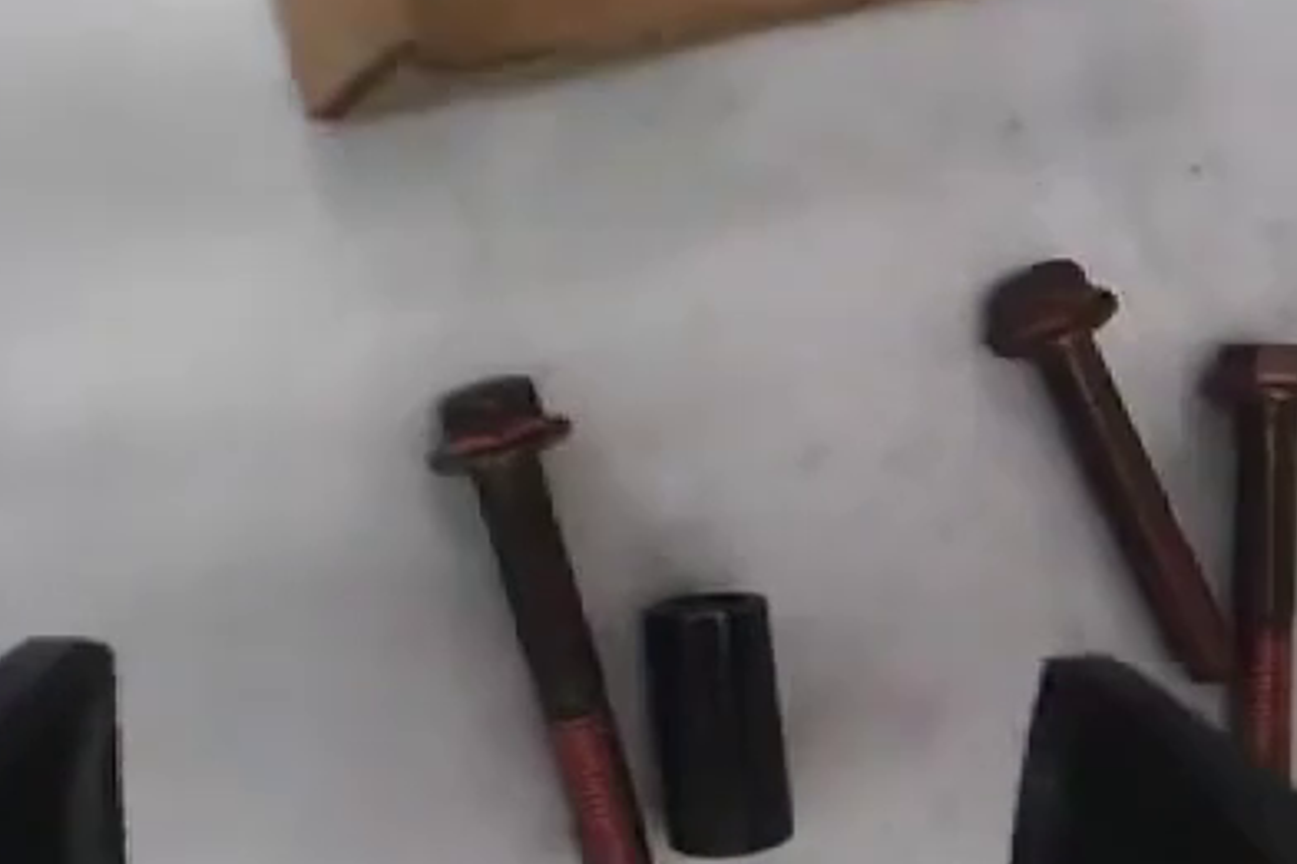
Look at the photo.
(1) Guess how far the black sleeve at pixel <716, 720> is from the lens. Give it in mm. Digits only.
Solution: 220
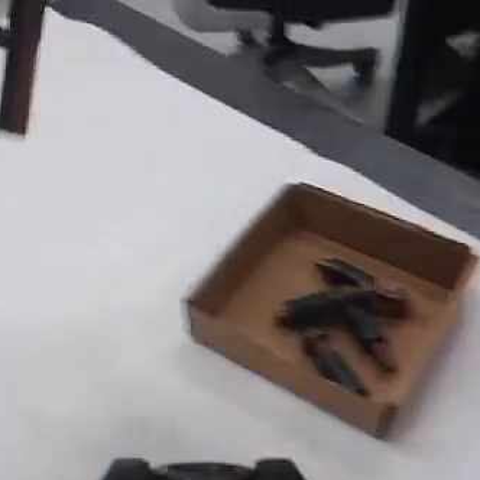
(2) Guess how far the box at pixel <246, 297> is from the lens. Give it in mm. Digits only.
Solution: 534
